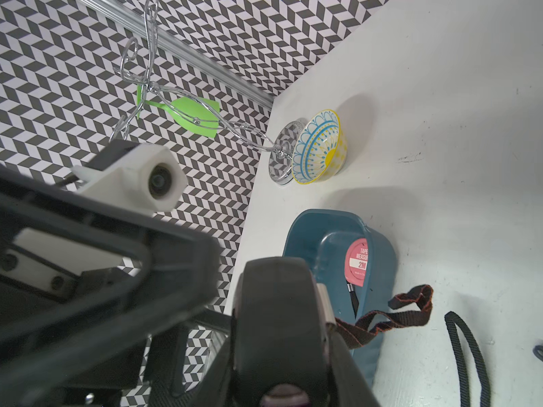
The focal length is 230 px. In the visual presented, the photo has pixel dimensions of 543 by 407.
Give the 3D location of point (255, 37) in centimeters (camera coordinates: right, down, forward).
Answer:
(-3.8, -35.3, 52.9)

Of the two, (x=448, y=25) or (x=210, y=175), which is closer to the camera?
(x=448, y=25)

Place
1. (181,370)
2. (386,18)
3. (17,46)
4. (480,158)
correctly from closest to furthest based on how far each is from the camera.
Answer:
(181,370) < (480,158) < (386,18) < (17,46)

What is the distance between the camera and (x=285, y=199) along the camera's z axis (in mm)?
495

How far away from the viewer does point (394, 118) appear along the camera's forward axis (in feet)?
1.043

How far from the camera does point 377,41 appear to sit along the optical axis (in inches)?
15.46

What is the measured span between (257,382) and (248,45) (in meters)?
0.636

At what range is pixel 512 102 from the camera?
0.218m

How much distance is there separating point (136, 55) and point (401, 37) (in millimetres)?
556

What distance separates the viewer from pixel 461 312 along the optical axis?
0.673 ft

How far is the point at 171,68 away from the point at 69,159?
320mm

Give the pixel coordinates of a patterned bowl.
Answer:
(318, 148)

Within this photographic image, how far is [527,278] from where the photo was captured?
17.9 centimetres

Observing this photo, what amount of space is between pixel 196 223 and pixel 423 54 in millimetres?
584

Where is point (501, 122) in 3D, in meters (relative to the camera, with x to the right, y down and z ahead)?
(0.212, -0.070, 0.220)

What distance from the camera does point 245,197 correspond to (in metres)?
0.718

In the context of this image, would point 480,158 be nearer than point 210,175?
Yes

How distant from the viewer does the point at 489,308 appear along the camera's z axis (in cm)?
19.2
